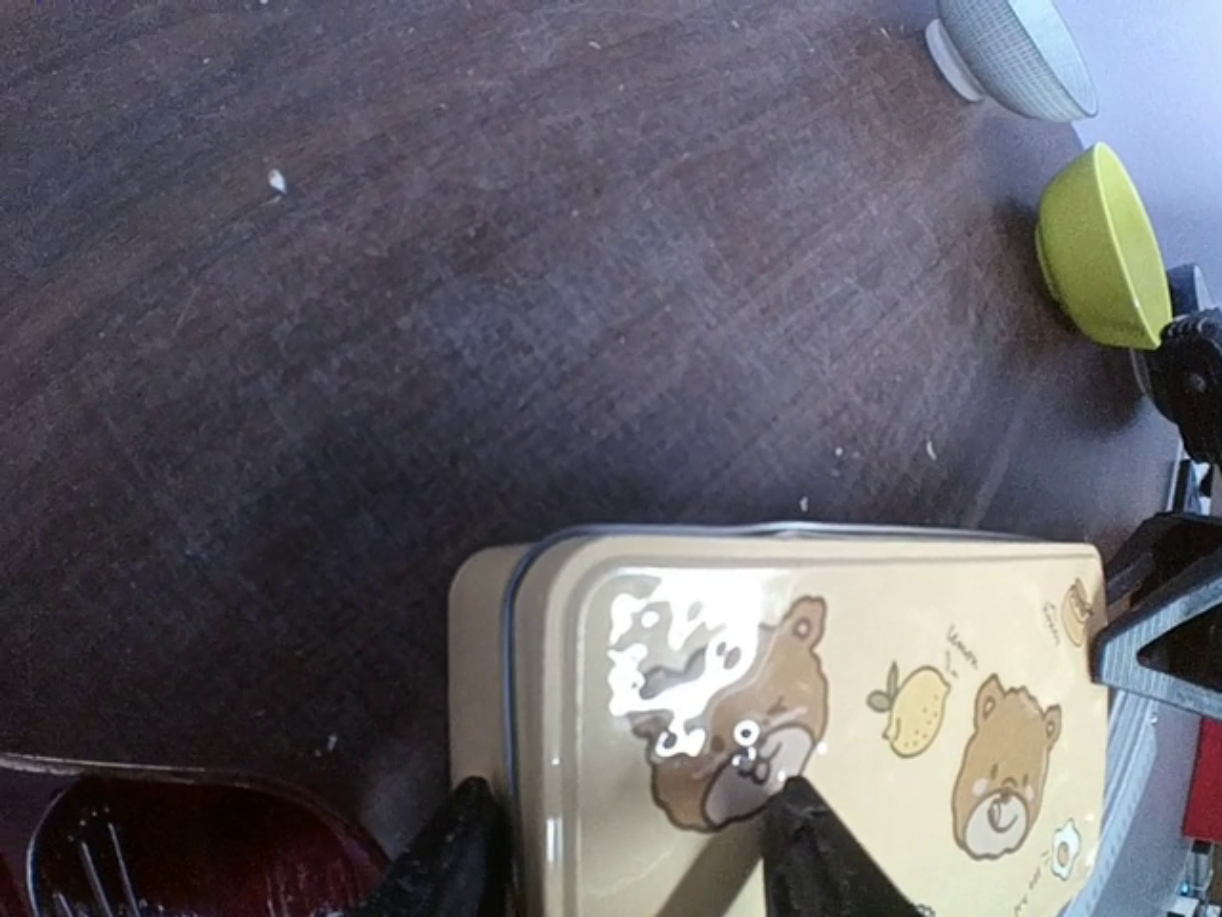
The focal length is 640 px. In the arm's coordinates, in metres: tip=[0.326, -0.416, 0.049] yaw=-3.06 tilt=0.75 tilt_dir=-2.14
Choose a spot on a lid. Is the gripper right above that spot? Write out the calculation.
Lid: at (909, 673)
Going straight down, the gripper lands at: (634, 810)
Gap right in the image ≈ 0.053 m
Gap up in the image ≈ 0.018 m
Image right, in the arm's axes = (cos(yaw), sin(yaw)) = (cos(-3.06), sin(-3.06)) = (-0.997, -0.082)
Image up, in the arm's axes = (-sin(yaw), cos(yaw)) = (0.082, -0.997)
Move = gap right × image right + gap up × image up = 0.053 × (-0.997, -0.082) + 0.018 × (0.082, -0.997) = (-0.051, -0.022) m
Target = tip + move = (0.326, -0.416) + (-0.051, -0.022) = (0.275, -0.438) m
Distance to move = √((-0.051)² + (-0.022)²) = 0.056 m
Lined up (within 0.02 m)? 0.056 ≥ 0.02, so no
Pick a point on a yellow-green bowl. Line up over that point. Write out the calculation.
Yellow-green bowl: at (1100, 258)
Going straight down, the gripper lands at: (634, 810)
Gap right in the image ≈ 0.241 m
Gap up in the image ≈ 0.173 m
Image right, in the arm's axes = (cos(yaw), sin(yaw)) = (cos(-3.06), sin(-3.06)) = (-0.997, -0.082)
Image up, in the arm's axes = (-sin(yaw), cos(yaw)) = (0.082, -0.997)
Move = gap right × image right + gap up × image up = 0.241 × (-0.997, -0.082) + 0.173 × (0.082, -0.997) = (-0.226, -0.192) m
Target = tip + move = (0.326, -0.416) + (-0.226, -0.192) = (0.100, -0.608) m
Distance to move = √((-0.226)² + (-0.192)²) = 0.297 m
Lined up before the move (within 0.02 m)? 0.297 ≥ 0.02, so no
